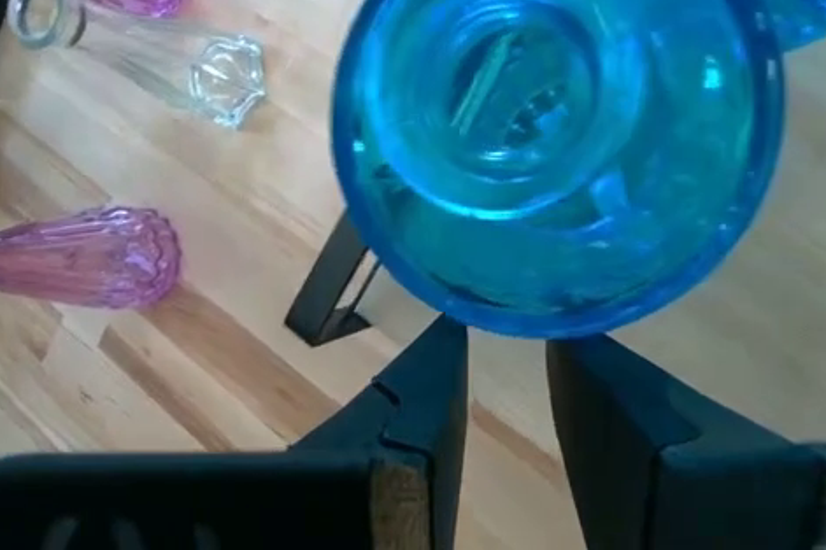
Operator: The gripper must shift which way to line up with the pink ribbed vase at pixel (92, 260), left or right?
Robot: left
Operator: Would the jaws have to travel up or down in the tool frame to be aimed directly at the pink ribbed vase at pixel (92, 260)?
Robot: down
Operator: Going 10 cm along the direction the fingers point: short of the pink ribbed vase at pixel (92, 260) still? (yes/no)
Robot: yes
